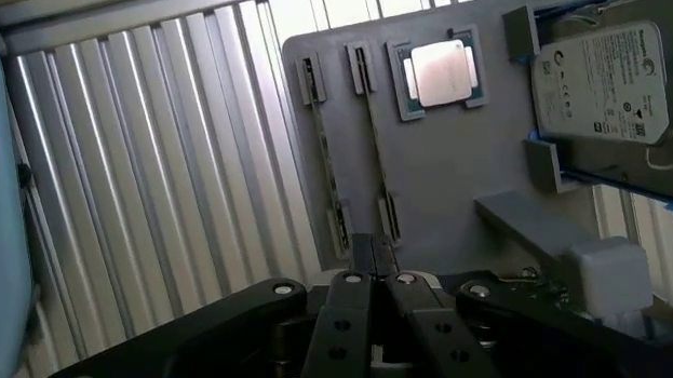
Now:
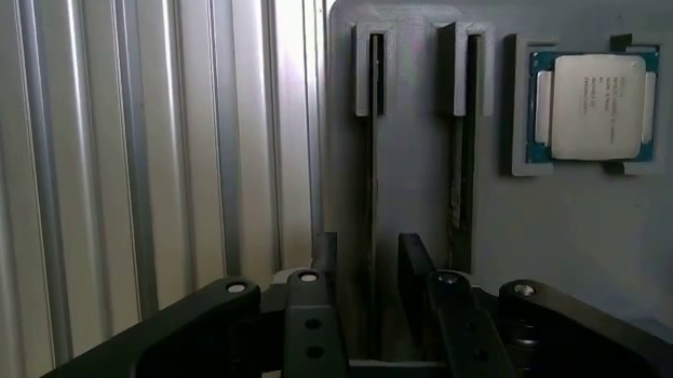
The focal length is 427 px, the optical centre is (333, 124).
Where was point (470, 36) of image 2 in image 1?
[356, 49]
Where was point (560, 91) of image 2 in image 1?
[417, 68]
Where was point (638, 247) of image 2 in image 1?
[494, 149]
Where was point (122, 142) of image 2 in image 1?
[180, 149]
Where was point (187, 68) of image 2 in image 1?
[209, 100]
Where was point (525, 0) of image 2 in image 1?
[389, 20]
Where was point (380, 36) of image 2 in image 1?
[307, 59]
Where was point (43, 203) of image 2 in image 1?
[142, 195]
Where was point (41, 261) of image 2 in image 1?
[147, 229]
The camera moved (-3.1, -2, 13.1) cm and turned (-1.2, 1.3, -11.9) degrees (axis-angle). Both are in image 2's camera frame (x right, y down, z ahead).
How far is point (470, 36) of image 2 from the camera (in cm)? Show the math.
Same point in image 1: (356, 49)
Lens distortion: small
Without the rotation = (356, 49) rotated by (1.2, -1.3, 11.9) degrees = (362, 45)
Disparity in x = 362 - 470 = -108 px
Pixels from centre = 362 - 333 = 29 px
Depth = (focal length × move right - pixels from centre × move ahead) / disparity = (427 × (-3.1) - 29 × 13.1) / (-108) = (-1323.7 - 379.9) / (-108) = -1703.6 / (-108) = 15.8 cm
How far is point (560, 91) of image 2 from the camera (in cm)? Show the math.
Same point in image 1: (417, 68)
Lens distortion: small
Without the rotation = (417, 68) rotated by (1.2, -1.3, 11.9) degrees = (418, 77)
Disparity in x = 418 - 560 = -142 px
Pixels from centre = 418 - 333 = 85 px
Depth = (focal length × move right - pixels from centre × move ahead) / disparity = (427 × (-3.1) - 85 × 13.1) / (-142) = (-1323.7 - 1113.5) / (-142) = -2437.2 / (-142) = 17.2 cm
